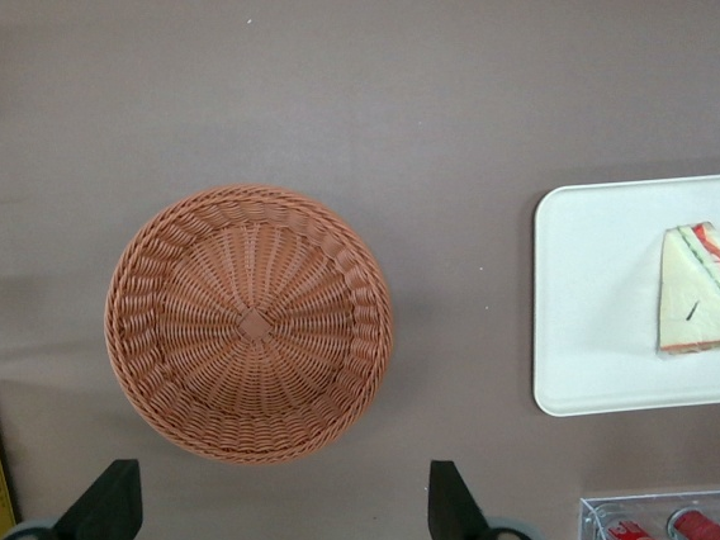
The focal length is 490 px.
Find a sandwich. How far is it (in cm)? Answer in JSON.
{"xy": [692, 289], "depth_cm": 51.4}
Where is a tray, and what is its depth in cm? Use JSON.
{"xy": [607, 306], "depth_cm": 56.3}
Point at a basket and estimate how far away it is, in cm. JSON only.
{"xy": [249, 323], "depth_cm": 54.2}
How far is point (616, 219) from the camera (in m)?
0.544
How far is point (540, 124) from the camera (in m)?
0.524
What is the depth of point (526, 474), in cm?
60.3
